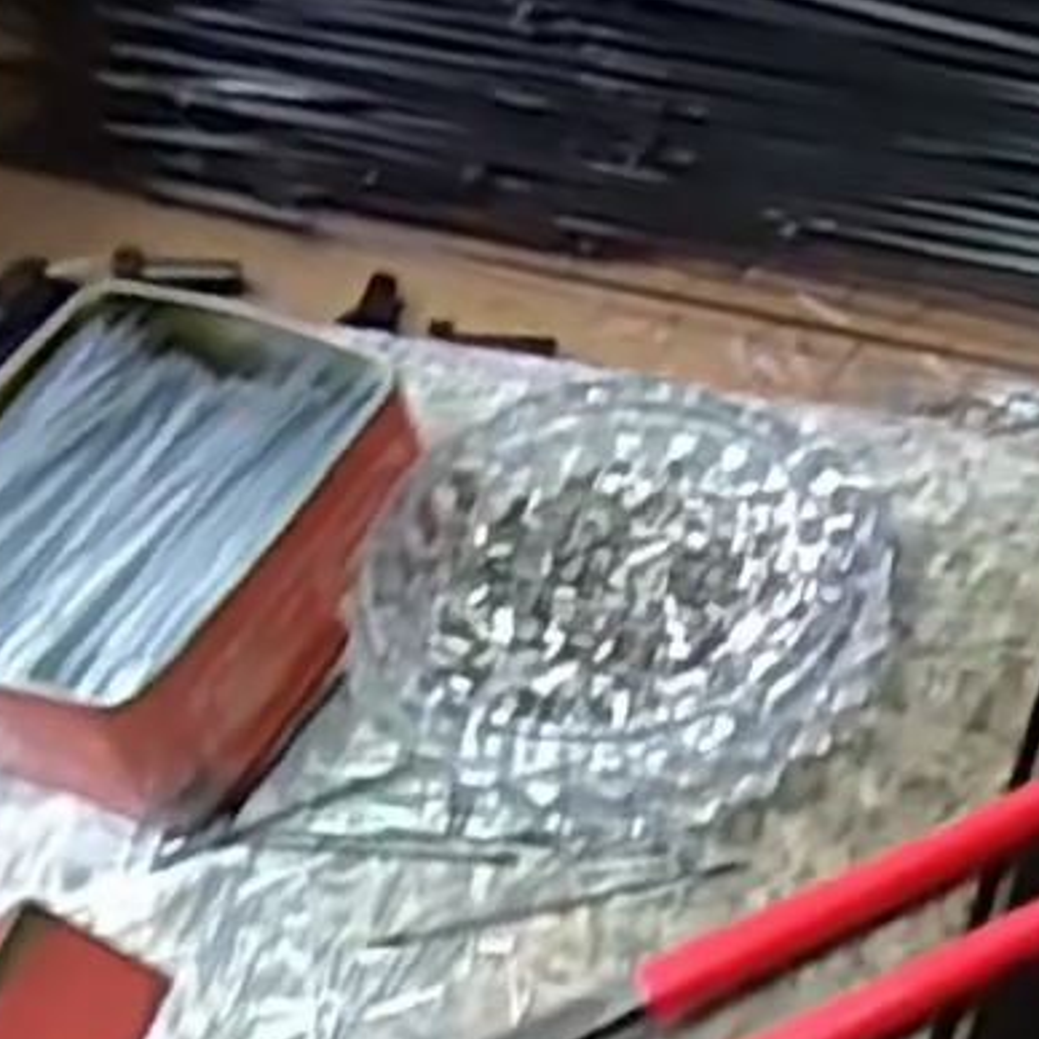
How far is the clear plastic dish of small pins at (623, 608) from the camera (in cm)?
46.4
